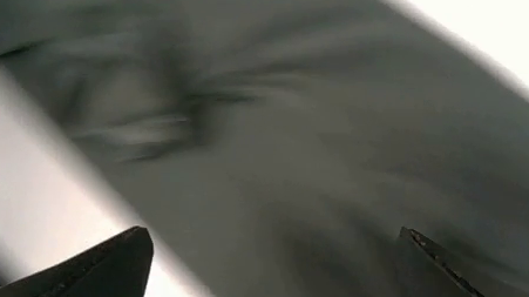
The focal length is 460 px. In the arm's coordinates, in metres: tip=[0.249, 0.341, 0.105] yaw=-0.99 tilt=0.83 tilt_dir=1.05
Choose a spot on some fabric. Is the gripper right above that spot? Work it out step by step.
Fabric: at (343, 128)
Going straight down, the gripper lands at: (356, 197)
Gap right in the image ~ -0.007 m
Gap up in the image ~ 0.033 m
Image right, in the arm's axes = (cos(yaw), sin(yaw)) = (cos(-0.99), sin(-0.99)) = (0.549, -0.836)
Image up, in the arm's axes = (-sin(yaw), cos(yaw)) = (0.836, 0.549)
Move = gap right * image right + gap up * image up = -0.007 * (0.549, -0.836) + 0.033 * (0.836, 0.549) = (0.024, 0.024) m
Target = tip + move = (0.249, 0.341) + (0.024, 0.024) = (0.273, 0.365) m
Length of the move = sqrt(0.024**2 + 0.024**2) = 0.034 m
Lined up (within 0.02 m)? 0.034 >= 0.02, so no
